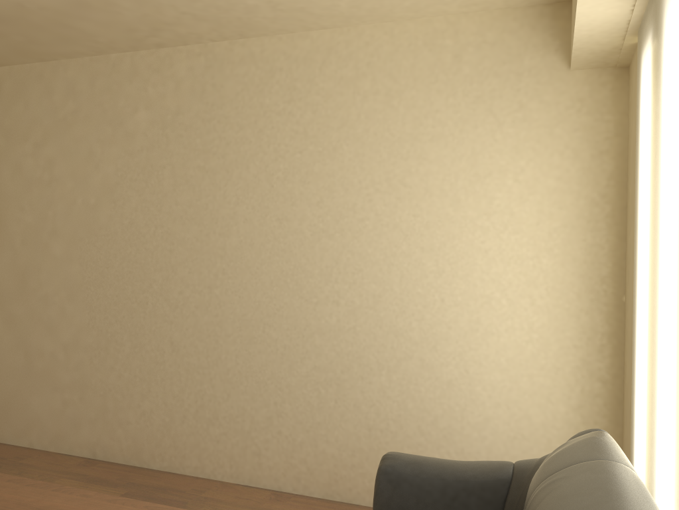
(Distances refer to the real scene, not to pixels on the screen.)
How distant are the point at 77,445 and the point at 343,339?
2.25m

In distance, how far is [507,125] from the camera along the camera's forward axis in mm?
3424

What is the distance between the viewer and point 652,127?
230 centimetres

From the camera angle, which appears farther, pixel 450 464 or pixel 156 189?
pixel 156 189

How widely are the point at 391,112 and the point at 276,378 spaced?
1.85 metres

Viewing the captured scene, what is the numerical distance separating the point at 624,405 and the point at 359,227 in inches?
70.3

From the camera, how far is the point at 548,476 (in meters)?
1.66

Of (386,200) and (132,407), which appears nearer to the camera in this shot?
(386,200)

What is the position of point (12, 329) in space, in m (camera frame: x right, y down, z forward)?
(-2.56, 0.58, 4.62)

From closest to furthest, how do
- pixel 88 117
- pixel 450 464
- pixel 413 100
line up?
pixel 450 464 → pixel 413 100 → pixel 88 117

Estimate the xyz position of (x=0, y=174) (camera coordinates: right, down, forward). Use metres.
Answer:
(-2.74, -0.64, 4.74)

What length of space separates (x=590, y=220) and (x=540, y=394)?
100 centimetres

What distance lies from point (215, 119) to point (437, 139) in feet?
5.14

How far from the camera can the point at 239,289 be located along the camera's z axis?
3959mm

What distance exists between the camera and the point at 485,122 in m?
3.47

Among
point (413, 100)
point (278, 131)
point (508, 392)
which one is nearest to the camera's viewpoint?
point (508, 392)

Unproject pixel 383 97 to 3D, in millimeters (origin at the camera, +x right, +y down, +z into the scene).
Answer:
(276, -983, 3687)

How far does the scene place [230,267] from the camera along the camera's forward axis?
3990 mm

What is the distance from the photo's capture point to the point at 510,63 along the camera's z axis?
343 centimetres

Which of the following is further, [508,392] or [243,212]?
[243,212]

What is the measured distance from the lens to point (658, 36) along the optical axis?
2.21 metres

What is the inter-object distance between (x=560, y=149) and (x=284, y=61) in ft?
6.12

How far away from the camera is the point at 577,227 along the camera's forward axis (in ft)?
10.7
